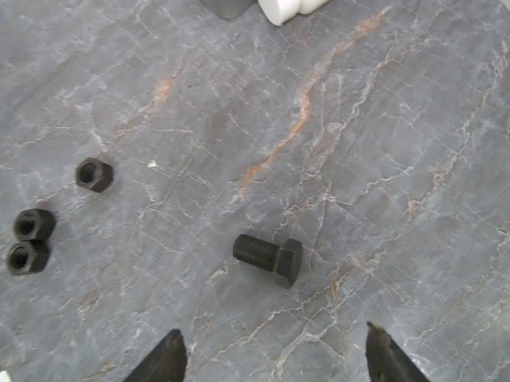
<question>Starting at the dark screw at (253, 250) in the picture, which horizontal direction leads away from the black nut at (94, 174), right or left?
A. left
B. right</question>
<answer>B</answer>
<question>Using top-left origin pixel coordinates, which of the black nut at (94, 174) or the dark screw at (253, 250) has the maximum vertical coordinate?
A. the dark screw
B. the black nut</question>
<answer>A</answer>
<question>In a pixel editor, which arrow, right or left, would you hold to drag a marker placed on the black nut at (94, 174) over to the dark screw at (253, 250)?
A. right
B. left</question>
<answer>A</answer>
